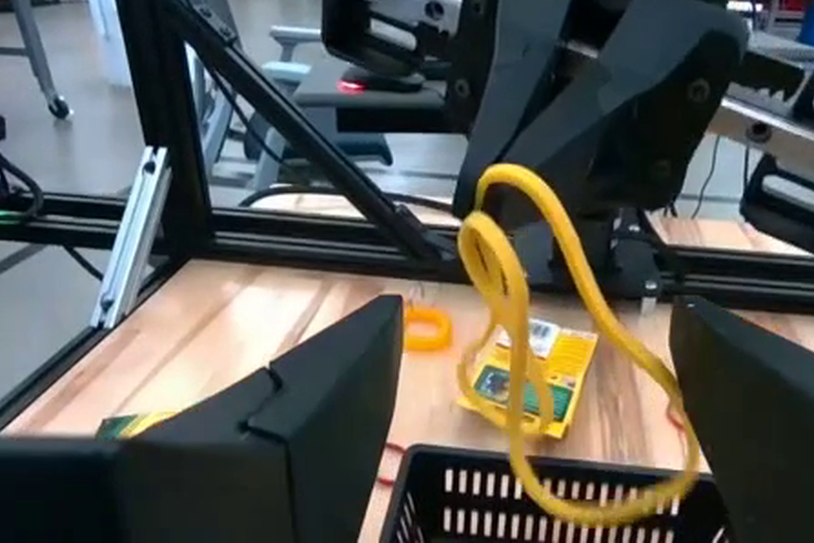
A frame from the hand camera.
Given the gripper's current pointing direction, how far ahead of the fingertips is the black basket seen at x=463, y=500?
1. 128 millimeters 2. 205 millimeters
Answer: 1
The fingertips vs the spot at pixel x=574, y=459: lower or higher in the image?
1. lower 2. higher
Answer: 2
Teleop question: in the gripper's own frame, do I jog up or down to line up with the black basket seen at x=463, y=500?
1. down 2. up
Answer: 1
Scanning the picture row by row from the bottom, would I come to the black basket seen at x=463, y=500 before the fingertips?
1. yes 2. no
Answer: 1
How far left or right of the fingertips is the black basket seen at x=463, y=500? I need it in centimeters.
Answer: 2.0 centimeters to the left
